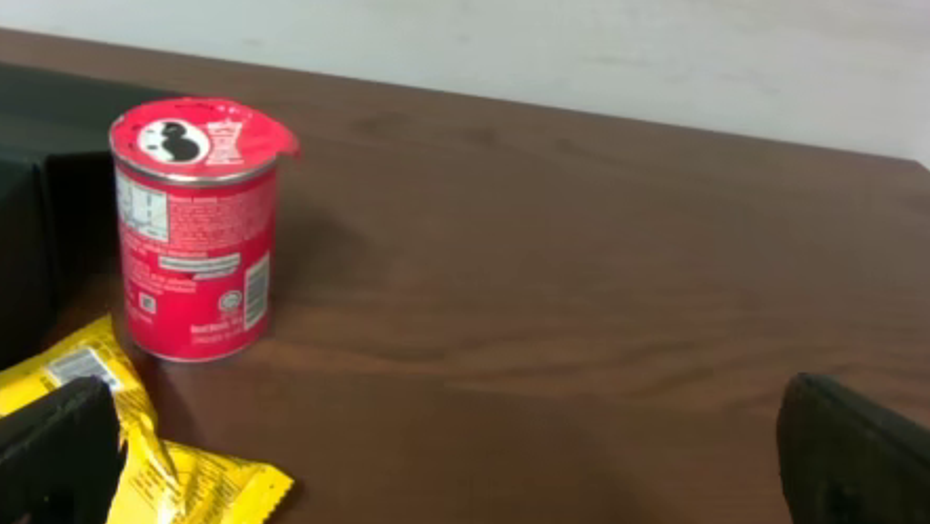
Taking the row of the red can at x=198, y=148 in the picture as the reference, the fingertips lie below it.
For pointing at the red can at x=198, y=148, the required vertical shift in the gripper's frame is down.
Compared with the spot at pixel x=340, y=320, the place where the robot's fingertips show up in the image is lower.
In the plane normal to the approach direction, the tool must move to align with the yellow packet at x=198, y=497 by 8.4 centimetres to the left and 12.8 centimetres down.
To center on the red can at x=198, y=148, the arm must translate left.
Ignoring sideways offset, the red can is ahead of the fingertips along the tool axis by 19.1 centimetres.
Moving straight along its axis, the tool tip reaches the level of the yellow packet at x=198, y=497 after 9.6 centimetres.
